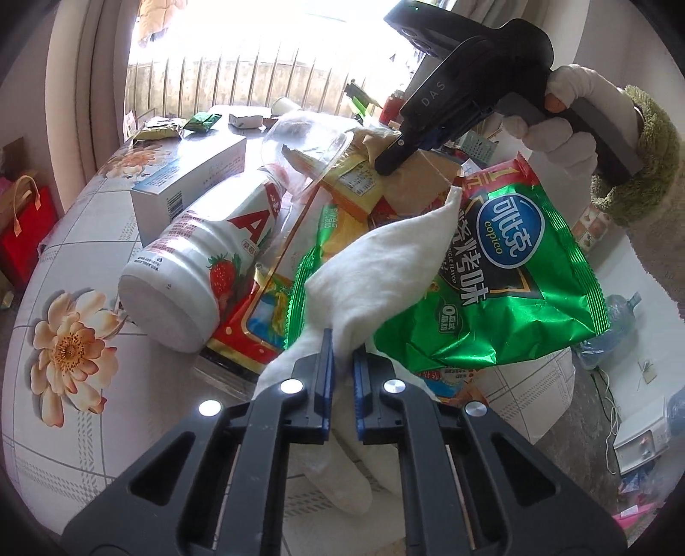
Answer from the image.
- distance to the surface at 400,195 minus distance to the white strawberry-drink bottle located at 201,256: 5.6 centimeters
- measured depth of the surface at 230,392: 13.4 centimeters
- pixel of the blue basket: not in frame
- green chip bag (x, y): 505,273
